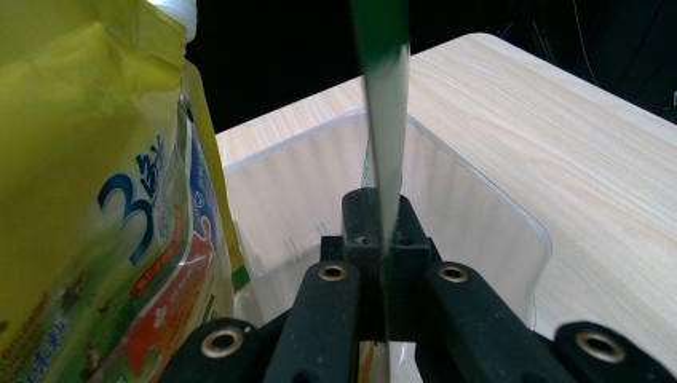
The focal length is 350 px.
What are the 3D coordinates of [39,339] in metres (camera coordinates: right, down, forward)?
(-0.056, 0.028, 0.065)

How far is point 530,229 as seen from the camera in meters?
0.140

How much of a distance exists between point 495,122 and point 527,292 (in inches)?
8.05

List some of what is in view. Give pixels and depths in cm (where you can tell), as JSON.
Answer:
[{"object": "yellow pouch", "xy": [96, 198], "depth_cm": 7.5}, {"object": "green pouch", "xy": [382, 102]}]

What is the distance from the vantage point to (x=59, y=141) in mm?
65

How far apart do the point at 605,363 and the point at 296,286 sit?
205 mm

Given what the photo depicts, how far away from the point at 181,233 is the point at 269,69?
0.760 m

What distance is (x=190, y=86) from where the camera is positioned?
5.18 inches

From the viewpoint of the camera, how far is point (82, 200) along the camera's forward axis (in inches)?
2.81

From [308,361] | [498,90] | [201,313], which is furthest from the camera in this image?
[498,90]

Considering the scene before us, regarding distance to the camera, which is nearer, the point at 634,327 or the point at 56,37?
the point at 56,37

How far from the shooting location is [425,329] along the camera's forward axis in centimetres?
7.2

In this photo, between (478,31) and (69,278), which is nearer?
(69,278)

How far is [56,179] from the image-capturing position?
0.065 m

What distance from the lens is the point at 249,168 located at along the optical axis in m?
0.195

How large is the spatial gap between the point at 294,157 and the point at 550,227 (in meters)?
0.182

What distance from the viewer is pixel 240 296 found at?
240mm

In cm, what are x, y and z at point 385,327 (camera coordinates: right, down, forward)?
(1.1, 3.1, 7.9)
